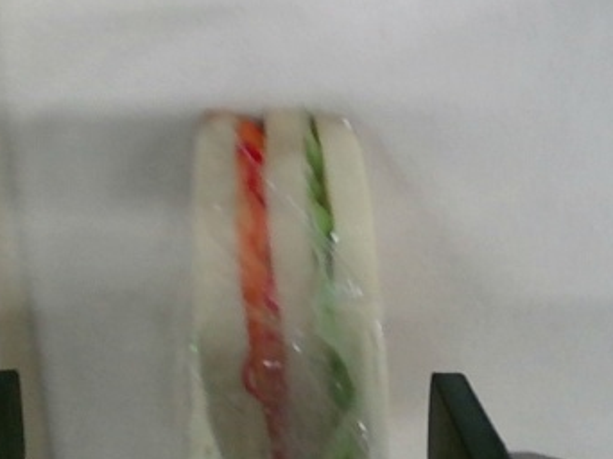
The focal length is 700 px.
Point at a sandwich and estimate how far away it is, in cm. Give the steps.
Position in the image: (287, 348)
Edge pixels: (190, 345), (382, 345)
Apparent size = 382 − 190 = 192 px
True size ≈ 4.8 cm
Depth = focal length × true size ÷ apparent size = 700 × 4.8 ÷ 192 = 17.5 cm
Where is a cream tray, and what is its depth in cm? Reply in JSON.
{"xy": [603, 79], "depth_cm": 20.7}
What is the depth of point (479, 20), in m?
0.207
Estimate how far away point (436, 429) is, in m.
0.139
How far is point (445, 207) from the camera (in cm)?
22.0
